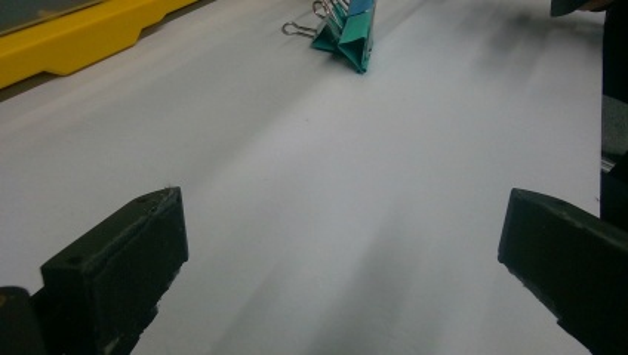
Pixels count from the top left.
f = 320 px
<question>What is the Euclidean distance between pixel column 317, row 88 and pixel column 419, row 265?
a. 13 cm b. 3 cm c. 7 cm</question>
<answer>a</answer>
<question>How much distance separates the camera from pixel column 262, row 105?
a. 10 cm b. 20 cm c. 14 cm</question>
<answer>b</answer>
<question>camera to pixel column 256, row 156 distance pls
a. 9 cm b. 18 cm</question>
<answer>b</answer>
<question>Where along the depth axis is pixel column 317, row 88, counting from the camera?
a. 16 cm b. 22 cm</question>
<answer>b</answer>
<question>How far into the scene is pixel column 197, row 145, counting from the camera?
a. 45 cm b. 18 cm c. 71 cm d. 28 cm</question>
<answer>b</answer>
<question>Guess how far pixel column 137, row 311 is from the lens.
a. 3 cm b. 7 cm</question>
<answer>b</answer>
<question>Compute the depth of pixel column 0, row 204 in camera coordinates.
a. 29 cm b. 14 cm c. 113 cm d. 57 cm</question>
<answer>b</answer>
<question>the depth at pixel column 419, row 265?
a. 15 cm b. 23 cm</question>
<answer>a</answer>
